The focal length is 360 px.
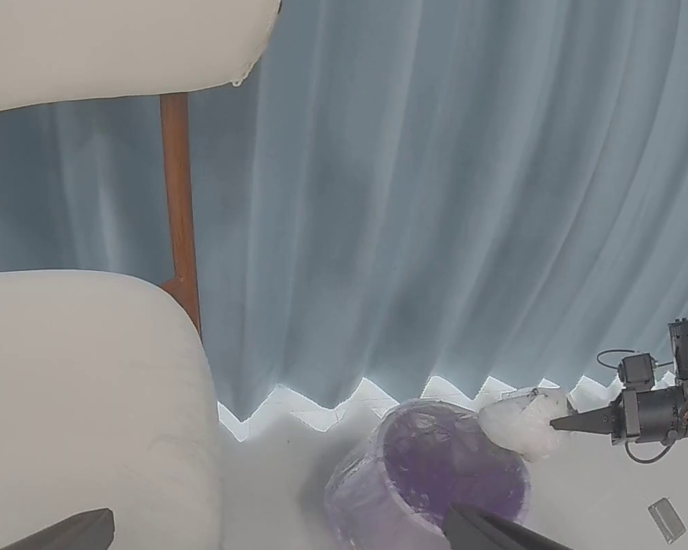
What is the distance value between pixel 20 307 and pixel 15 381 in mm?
106

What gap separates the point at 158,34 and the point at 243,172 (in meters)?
0.268

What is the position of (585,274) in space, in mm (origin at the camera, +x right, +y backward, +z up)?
(585, -807, 19)

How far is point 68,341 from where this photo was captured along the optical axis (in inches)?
8.24

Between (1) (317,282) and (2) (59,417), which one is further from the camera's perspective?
(1) (317,282)

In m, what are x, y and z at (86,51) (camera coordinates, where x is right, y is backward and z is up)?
(-0.192, -0.219, 0.191)

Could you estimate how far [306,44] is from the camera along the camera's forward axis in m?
0.474

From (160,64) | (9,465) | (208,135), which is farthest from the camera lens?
(208,135)

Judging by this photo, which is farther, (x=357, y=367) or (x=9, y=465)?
(x=357, y=367)

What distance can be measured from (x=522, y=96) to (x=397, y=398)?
686mm

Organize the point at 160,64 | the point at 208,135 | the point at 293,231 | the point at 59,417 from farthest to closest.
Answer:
the point at 293,231
the point at 208,135
the point at 160,64
the point at 59,417

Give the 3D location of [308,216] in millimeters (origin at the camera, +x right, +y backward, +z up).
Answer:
(-61, -634, 104)

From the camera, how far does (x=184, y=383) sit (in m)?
0.206

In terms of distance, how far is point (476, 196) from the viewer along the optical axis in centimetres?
61.9

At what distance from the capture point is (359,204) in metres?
0.575

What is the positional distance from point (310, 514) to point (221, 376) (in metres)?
0.329

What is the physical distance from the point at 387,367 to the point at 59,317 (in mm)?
734

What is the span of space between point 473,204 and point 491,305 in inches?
11.93

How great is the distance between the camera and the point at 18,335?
0.202 metres

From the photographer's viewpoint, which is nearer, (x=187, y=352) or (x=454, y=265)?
(x=187, y=352)

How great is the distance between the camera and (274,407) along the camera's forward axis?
0.800 m

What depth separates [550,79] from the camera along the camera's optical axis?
617 millimetres

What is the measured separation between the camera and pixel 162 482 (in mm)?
137
